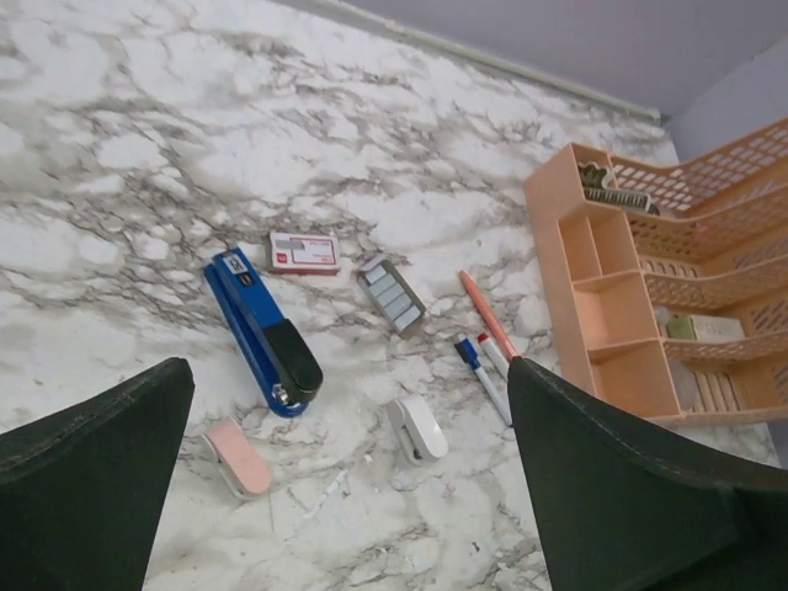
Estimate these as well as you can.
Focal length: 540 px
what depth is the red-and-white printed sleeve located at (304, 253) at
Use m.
0.505 m.

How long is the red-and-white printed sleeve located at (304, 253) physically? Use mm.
68 mm.

